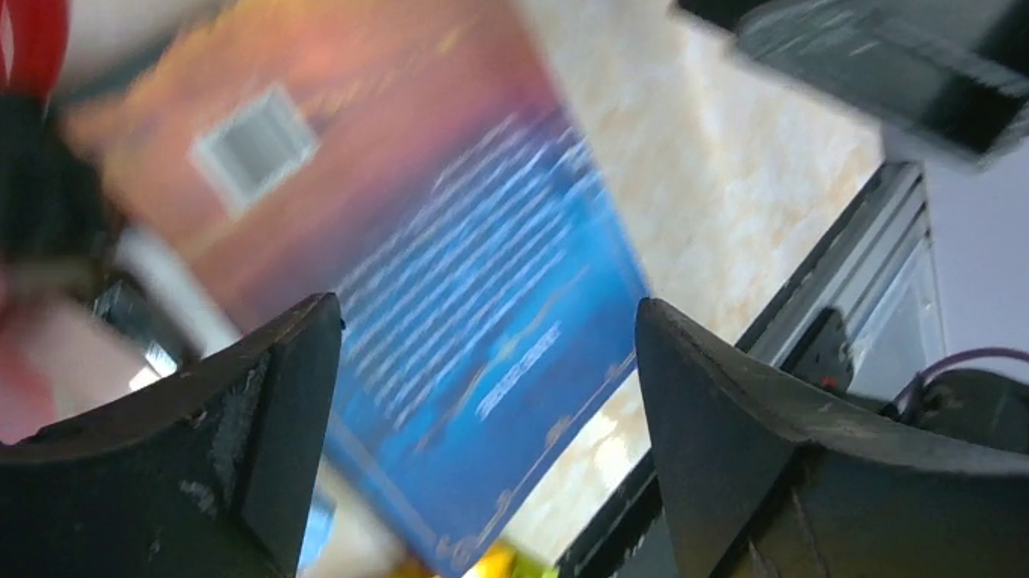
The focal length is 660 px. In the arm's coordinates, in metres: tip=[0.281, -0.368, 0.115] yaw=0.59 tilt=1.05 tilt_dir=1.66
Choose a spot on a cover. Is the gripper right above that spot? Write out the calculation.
Cover: at (342, 147)
Where the gripper would land: (334, 291)
Gap right in the picture ~ 0.000 m
Gap up in the picture ~ 0.045 m
Picture right, in the arm's axes = (cos(yaw), sin(yaw)) = (cos(0.59), sin(0.59)) = (0.831, 0.556)
Picture up, in the arm's axes = (-sin(yaw), cos(yaw)) = (-0.556, 0.831)
Move = gap right * picture right + gap up * picture up = 0.000 * (0.831, 0.556) + 0.045 * (-0.556, 0.831) = (-0.025, 0.037) m
Target = tip + move = (0.281, -0.368) + (-0.025, 0.037) = (0.256, -0.331) m
Length of the move = sqrt((-0.025)**2 + 0.037**2) = 0.045 m
Lined up (within 0.02 m)? 0.045 >= 0.02, so no
